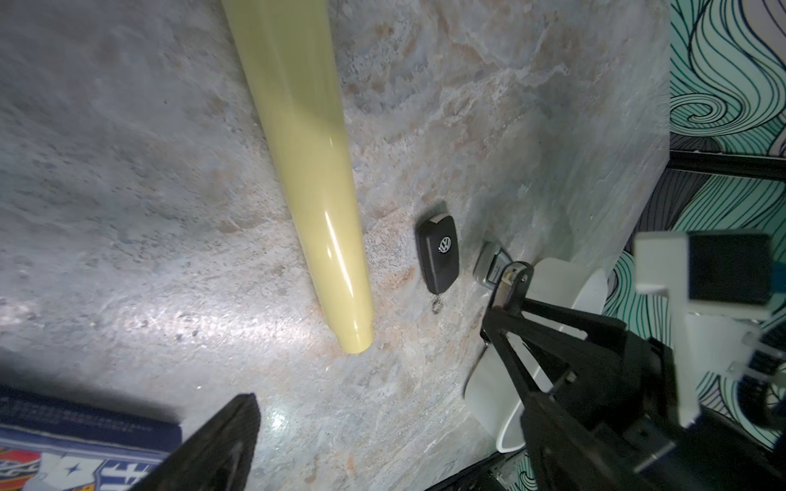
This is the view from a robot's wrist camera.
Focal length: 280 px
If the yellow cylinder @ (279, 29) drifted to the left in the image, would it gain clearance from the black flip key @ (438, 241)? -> yes
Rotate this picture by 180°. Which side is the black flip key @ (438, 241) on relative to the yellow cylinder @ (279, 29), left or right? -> left
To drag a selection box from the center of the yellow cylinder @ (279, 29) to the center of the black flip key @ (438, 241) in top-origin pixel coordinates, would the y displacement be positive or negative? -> positive
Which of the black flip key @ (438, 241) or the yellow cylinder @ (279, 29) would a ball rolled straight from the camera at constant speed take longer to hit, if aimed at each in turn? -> the black flip key
